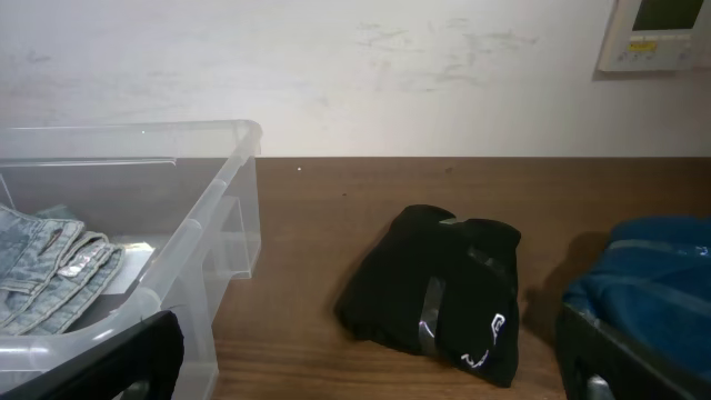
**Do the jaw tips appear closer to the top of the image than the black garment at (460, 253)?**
No

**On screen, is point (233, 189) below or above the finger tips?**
Above

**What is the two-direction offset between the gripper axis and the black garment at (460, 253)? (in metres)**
0.091 metres right and 0.099 metres down

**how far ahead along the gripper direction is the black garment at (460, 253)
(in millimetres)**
189 millimetres

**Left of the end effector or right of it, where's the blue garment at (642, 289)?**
Right

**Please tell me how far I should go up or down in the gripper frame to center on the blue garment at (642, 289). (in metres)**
0.101 metres down

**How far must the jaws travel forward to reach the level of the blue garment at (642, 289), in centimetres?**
14.4 centimetres

